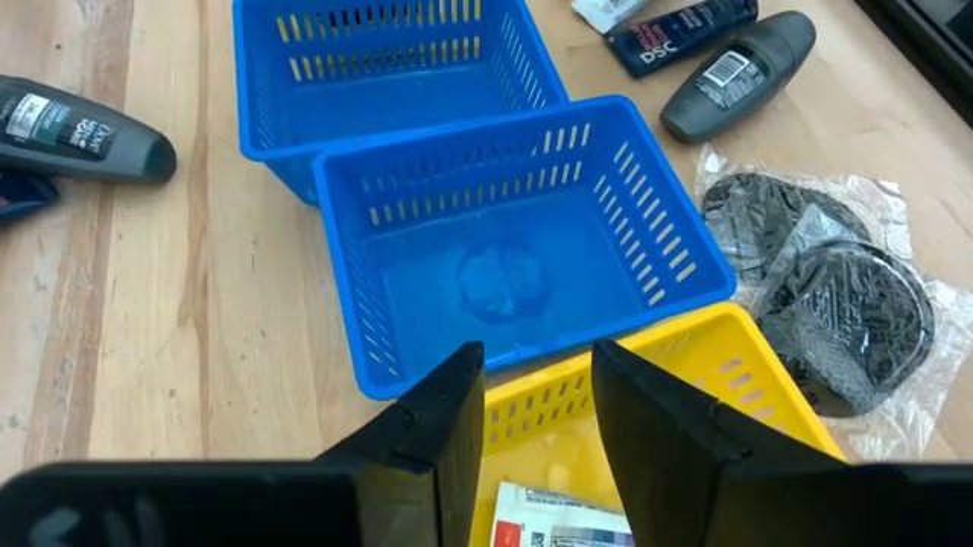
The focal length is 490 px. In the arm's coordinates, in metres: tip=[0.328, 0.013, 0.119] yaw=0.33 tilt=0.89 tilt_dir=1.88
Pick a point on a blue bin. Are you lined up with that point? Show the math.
Blue bin: pixel (359, 69)
Going straight down, the gripper lands at: (507, 458)
Gap right in the picture ≈ -0.087 m
Gap up in the picture ≈ 0.223 m
Picture right, in the arm's axes = (cos(yaw), sin(yaw)) = (cos(0.33), sin(0.33)) = (0.946, 0.324)
Picture up, in the arm's axes = (-sin(yaw), cos(yaw)) = (-0.324, 0.946)
Move = gap right · picture right + gap up · picture up = -0.087 · (0.946, 0.324) + 0.223 · (-0.324, 0.946) = (-0.155, 0.183) m
New position = tip + move = (0.328, 0.013) + (-0.155, 0.183) = (0.173, 0.196) m
Length of the move = √((-0.155)² + 0.183²) = 0.240 m
Lined up (within 0.02 m)? 0.240 ≥ 0.02, so no
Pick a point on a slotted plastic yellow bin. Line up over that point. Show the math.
Slotted plastic yellow bin: pixel (707, 347)
Going straight down, the gripper lands at: (507, 458)
Gap right in the picture ≈ 0.083 m
Gap up in the picture ≈ 0.038 m
Picture right, in the arm's axes = (cos(yaw), sin(yaw)) = (cos(0.33), sin(0.33)) = (0.946, 0.324)
Picture up, in the arm's axes = (-sin(yaw), cos(yaw)) = (-0.324, 0.946)
Move = gap right · picture right + gap up · picture up = 0.083 · (0.946, 0.324) + 0.038 · (-0.324, 0.946) = (0.066, 0.063) m
New position = tip + move = (0.328, 0.013) + (0.066, 0.063) = (0.394, 0.076) m
Length of the move = √(0.066² + 0.063²) = 0.091 m
Lined up already (within 0.02 m)? 0.091 ≥ 0.02, so no
